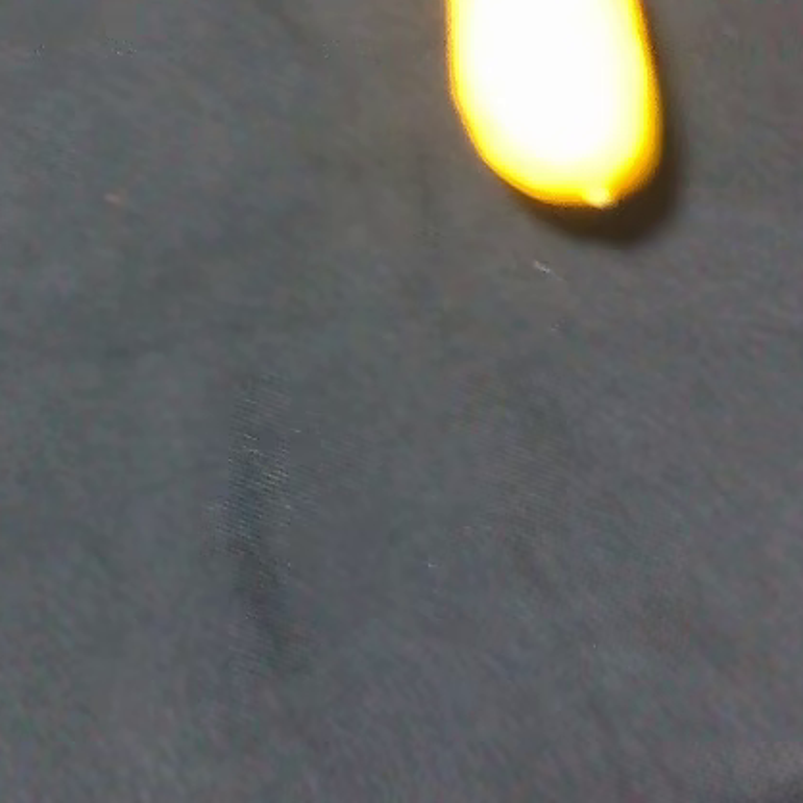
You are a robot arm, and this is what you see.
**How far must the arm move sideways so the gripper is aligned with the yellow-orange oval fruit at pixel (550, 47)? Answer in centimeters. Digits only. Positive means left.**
-6.4

